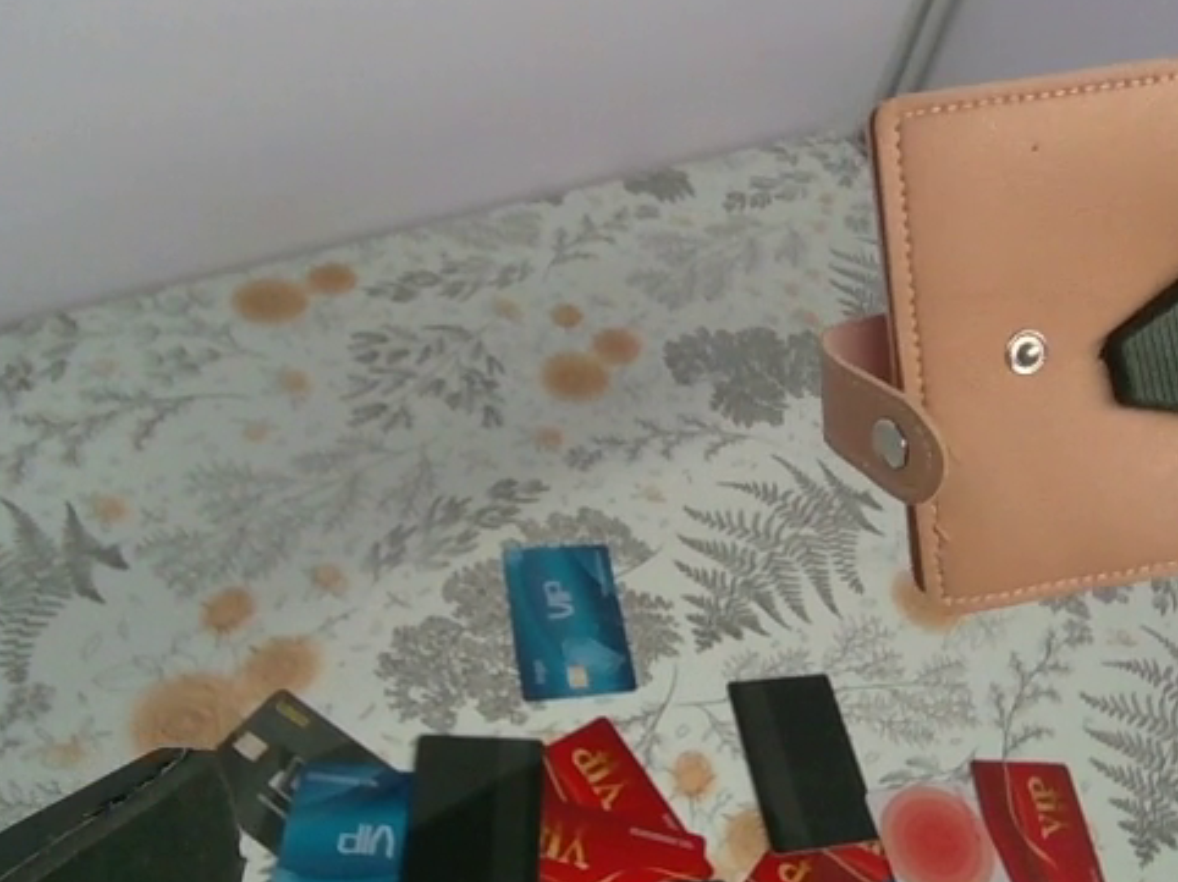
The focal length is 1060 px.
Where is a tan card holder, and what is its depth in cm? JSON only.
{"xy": [1061, 191], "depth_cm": 20.4}
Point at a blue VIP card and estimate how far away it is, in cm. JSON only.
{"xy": [350, 807], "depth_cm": 42.4}
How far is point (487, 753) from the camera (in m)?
0.452
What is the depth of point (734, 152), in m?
0.847
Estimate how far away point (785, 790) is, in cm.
47.6
